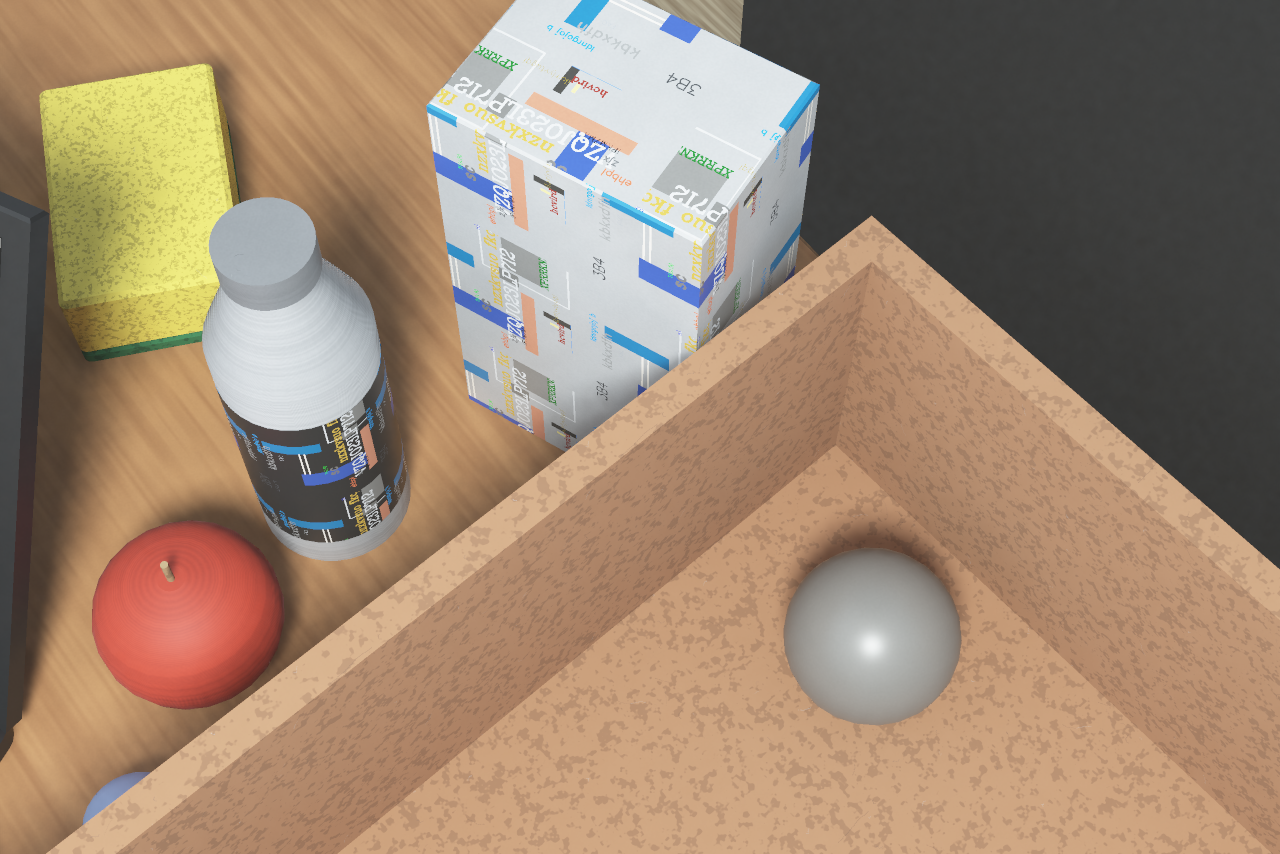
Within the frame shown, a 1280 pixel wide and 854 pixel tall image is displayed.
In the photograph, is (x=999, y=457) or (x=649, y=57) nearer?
(x=649, y=57)

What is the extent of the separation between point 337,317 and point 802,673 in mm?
183

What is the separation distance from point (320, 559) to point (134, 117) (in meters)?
0.18

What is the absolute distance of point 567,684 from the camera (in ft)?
2.10

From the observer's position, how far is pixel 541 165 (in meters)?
0.54

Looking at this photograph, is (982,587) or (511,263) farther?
(982,587)

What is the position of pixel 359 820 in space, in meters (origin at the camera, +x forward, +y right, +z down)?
(0.605, -0.088, 0.124)

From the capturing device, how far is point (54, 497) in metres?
0.68

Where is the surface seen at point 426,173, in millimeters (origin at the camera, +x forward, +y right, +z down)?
(745, -83, -98)

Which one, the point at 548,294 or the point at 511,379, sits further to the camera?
the point at 511,379

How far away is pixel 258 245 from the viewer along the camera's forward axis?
0.54 meters

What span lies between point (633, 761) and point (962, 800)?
10.7 centimetres

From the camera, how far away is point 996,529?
0.63 meters

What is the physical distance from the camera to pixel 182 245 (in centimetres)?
68.1

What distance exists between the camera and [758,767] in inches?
24.68

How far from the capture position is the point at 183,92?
714 mm

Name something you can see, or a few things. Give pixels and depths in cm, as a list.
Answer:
- sponge (137, 206): 68.9 cm
- box (610, 202): 53.4 cm

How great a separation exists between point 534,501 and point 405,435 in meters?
0.16
